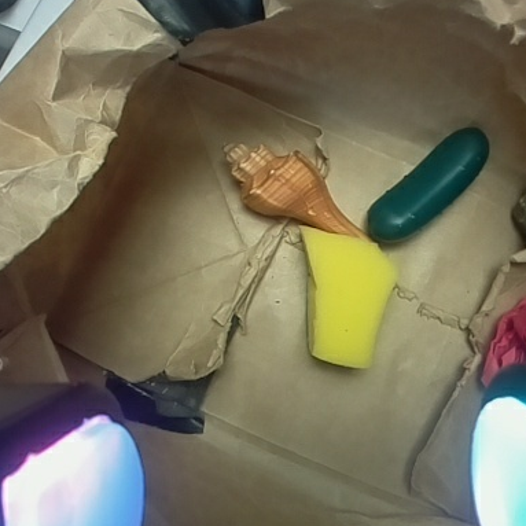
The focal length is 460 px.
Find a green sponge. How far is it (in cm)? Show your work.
Pixel: (349, 301)
Edge pixels: (347, 237), (357, 368)
Span in pixels = sqrt((357 - 347)^2 + (368 - 237)^2) = 131 px
Actual span: about 5.6 cm
Depth = focal length * actual span / span in pixels = 460 * 5.6 / 131 = 19.7 cm
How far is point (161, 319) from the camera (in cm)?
21.7
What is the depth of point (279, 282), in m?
0.220
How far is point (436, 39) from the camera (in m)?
0.182
